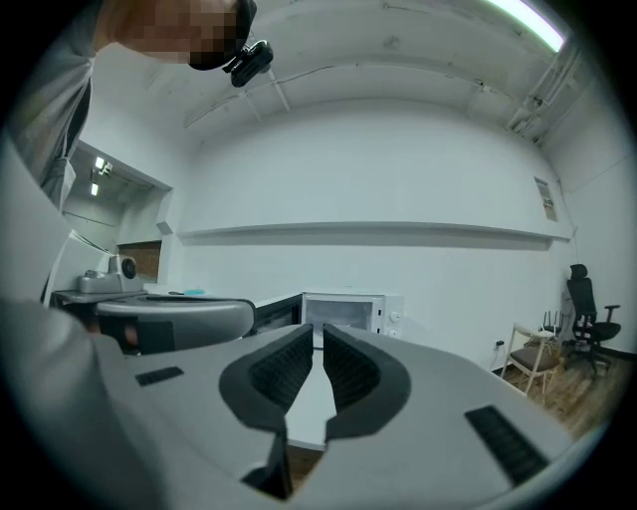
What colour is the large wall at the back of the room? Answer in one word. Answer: White
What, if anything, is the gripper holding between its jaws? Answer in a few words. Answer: Nothing
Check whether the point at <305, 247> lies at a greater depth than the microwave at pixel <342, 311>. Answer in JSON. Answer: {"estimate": true}
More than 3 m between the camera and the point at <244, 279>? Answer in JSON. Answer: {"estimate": false}
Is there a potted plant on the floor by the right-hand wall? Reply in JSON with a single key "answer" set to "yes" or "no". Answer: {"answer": "no"}
